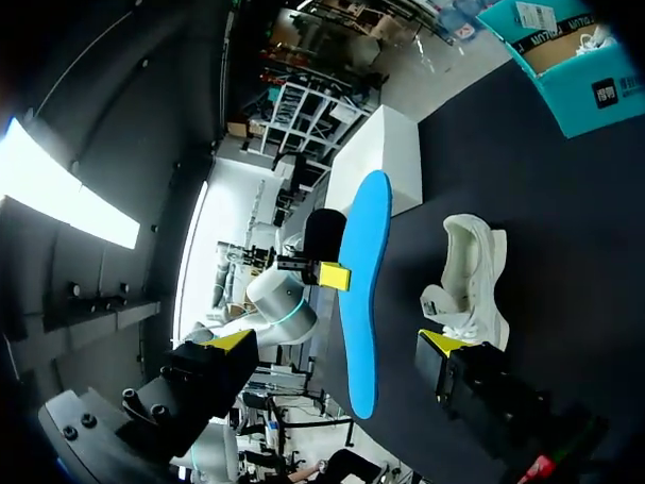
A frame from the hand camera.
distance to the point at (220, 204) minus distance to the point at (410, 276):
4.06 m
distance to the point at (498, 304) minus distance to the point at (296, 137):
-4.17 m
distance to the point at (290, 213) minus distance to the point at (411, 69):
1.79 m
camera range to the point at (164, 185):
3.74 m
